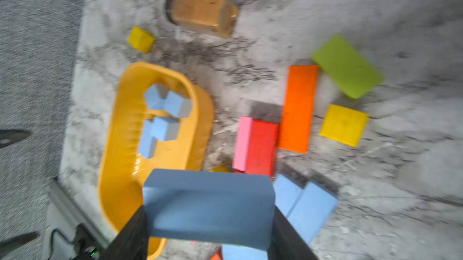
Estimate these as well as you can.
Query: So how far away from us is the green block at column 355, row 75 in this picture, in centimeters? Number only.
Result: 17.6
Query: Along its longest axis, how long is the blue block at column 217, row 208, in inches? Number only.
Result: 2.4
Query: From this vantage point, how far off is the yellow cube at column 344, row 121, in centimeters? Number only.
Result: 16.7
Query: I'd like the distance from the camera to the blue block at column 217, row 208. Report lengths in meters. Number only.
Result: 0.086
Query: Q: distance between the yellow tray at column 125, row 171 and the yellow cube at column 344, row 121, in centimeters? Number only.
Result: 34.5
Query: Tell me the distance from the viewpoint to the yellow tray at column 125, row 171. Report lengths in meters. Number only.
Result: 0.343
